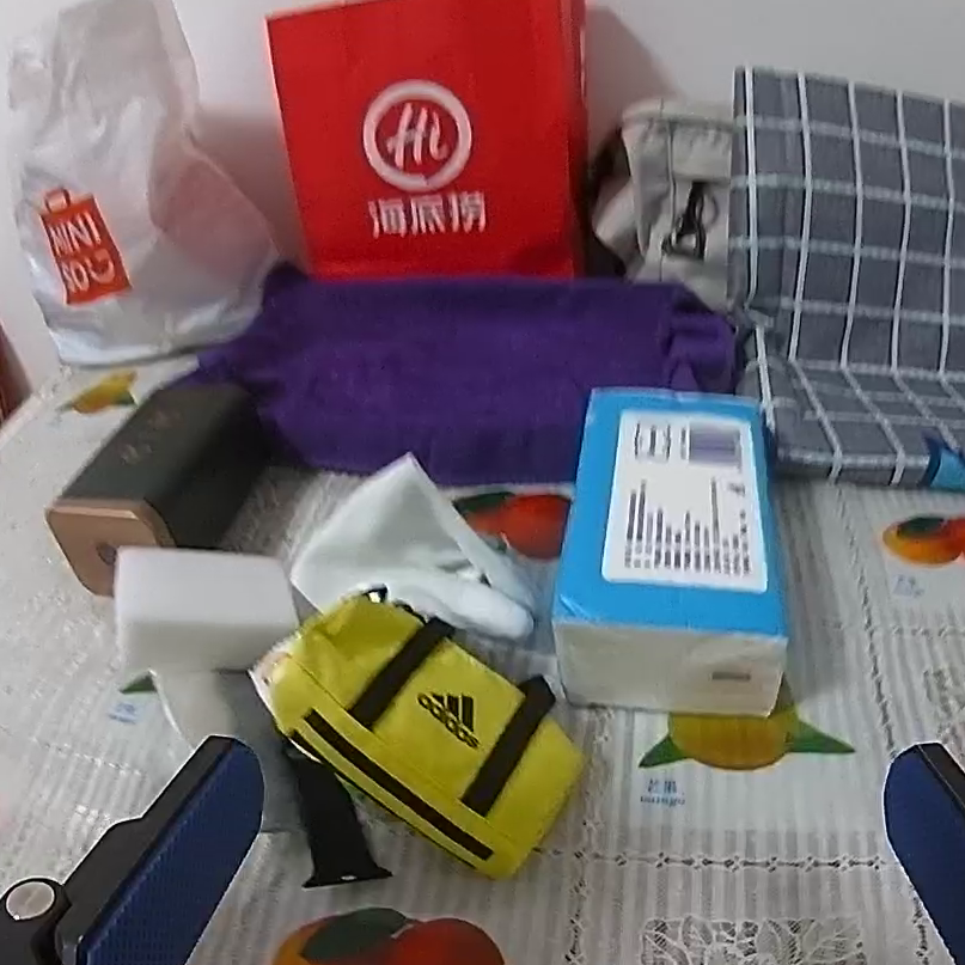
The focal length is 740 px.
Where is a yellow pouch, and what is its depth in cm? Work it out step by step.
Position in the image: (377, 689)
Edge pixels: (300, 630), (559, 809)
Apparent size = sqrt((559 - 300)^2 + (809 - 630)^2) = 315 px
Physical size ≈ 10.9 cm
Depth = focal length * physical size / apparent size = 740 * 10.9 / 315 = 25.6 cm
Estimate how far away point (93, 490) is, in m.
0.325
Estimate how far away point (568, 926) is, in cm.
23.2
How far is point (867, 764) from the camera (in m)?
0.275
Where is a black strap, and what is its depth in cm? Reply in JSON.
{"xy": [536, 700], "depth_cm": 26.7}
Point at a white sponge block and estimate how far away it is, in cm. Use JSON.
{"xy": [184, 608], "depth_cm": 27.7}
